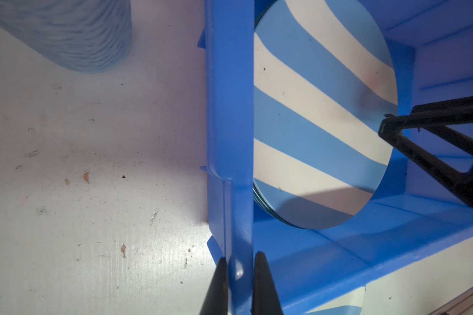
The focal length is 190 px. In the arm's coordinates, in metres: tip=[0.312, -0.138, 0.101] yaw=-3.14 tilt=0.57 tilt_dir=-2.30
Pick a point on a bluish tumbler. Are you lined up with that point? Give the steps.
Bluish tumbler: at (79, 32)
Where the gripper would land: (227, 271)
Error right in the picture ~ -0.064 m
Error up in the picture ~ 0.109 m
Picture right, in the arm's axes = (cos(yaw), sin(yaw)) = (cos(-3.14), sin(-3.14)) = (-1.000, -0.002)
Picture up, in the arm's axes = (-sin(yaw), cos(yaw)) = (0.002, -1.000)
Move = error right * picture right + error up * picture up = -0.064 * (-1.000, -0.002) + 0.109 * (0.002, -1.000) = (0.064, -0.109) m
Target = tip + move = (0.312, -0.138) + (0.064, -0.109) = (0.376, -0.247) m
Length of the move = sqrt(0.064**2 + (-0.109)**2) = 0.126 m
Lined up (within 0.02 m)? 0.126 >= 0.02, so no
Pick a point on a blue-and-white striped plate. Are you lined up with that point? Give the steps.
Blue-and-white striped plate: at (326, 89)
Where the gripper would land: (227, 271)
Error right in the picture ~ 0.113 m
Error up in the picture ~ 0.110 m
Picture right, in the arm's axes = (cos(yaw), sin(yaw)) = (cos(-3.14), sin(-3.14)) = (-1.000, -0.002)
Picture up, in the arm's axes = (-sin(yaw), cos(yaw)) = (0.002, -1.000)
Move = error right * picture right + error up * picture up = 0.113 * (-1.000, -0.002) + 0.110 * (0.002, -1.000) = (-0.113, -0.110) m
Target = tip + move = (0.312, -0.138) + (-0.113, -0.110) = (0.199, -0.248) m
Length of the move = sqrt((-0.113)**2 + (-0.110)**2) = 0.158 m
Lined up (within 0.02 m)? 0.158 >= 0.02, so no
